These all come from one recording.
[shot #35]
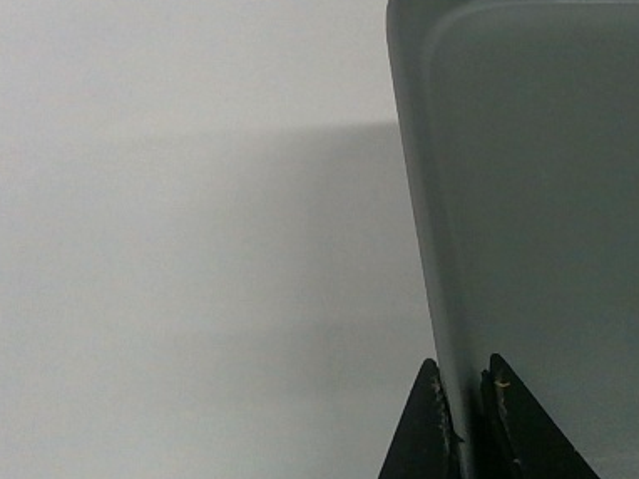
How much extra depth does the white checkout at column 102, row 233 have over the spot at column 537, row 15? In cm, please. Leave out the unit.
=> 5.1
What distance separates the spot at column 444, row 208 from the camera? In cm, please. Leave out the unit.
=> 11.9
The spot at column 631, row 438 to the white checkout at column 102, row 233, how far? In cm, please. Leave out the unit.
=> 15.0
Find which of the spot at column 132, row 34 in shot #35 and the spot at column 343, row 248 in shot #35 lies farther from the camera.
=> spot at column 132, row 34 in shot #35
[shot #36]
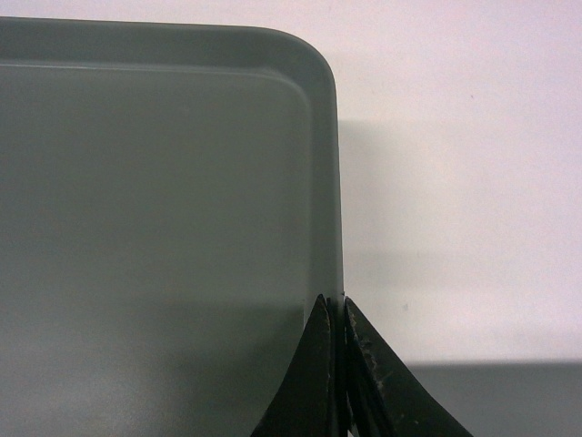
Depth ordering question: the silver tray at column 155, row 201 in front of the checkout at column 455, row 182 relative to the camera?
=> yes
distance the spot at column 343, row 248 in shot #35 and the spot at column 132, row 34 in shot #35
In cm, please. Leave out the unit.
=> 11.2
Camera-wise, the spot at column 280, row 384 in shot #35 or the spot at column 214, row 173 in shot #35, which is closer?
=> spot at column 280, row 384 in shot #35
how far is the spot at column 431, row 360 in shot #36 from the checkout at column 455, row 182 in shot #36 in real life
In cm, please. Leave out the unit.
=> 9.5
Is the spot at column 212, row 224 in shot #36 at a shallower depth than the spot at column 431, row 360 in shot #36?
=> yes
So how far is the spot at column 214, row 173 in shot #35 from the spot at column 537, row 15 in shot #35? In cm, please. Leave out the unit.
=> 10.5
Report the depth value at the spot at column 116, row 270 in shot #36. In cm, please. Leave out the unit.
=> 11.3
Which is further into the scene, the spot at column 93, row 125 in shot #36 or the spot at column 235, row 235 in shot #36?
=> spot at column 93, row 125 in shot #36
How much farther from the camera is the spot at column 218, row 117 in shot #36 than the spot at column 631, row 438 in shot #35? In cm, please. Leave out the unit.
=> 5.2
